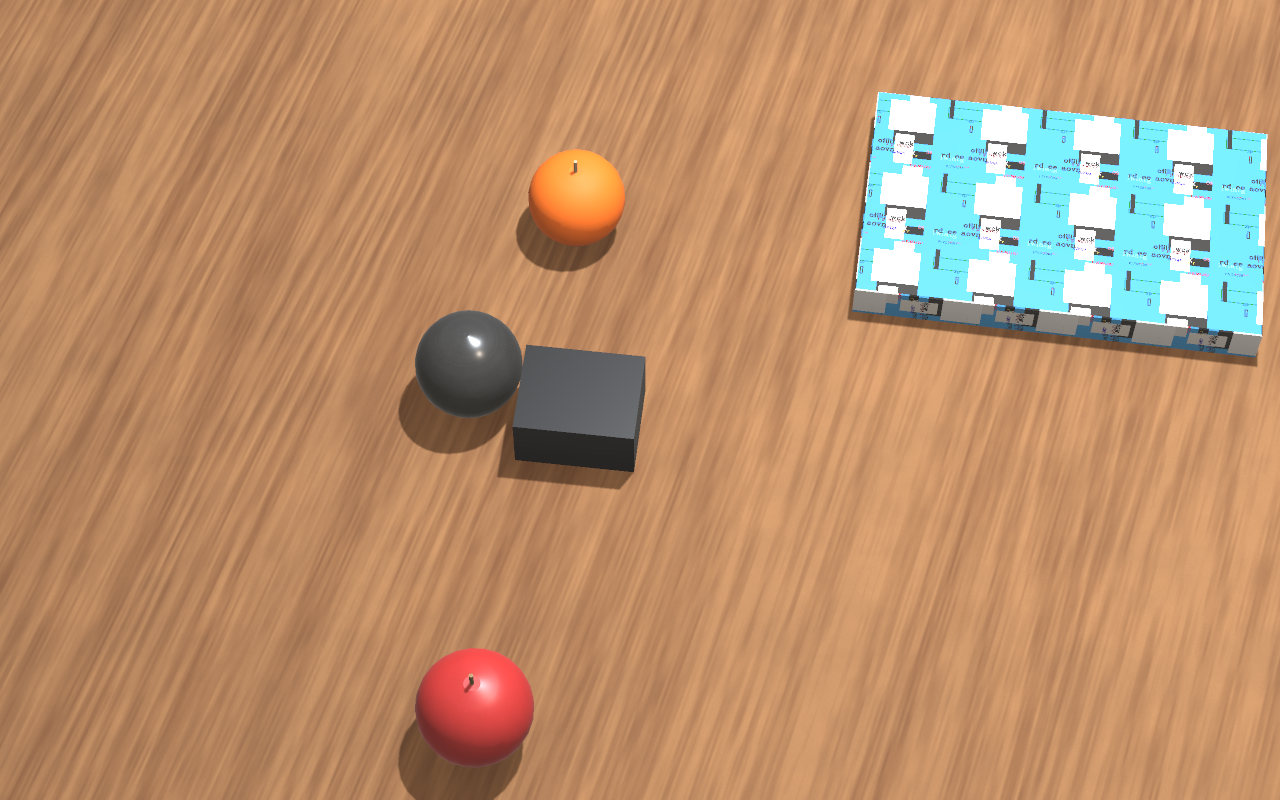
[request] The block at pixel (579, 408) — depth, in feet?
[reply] 5.6
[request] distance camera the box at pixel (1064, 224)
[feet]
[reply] 5.9
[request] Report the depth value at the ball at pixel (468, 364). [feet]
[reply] 5.6
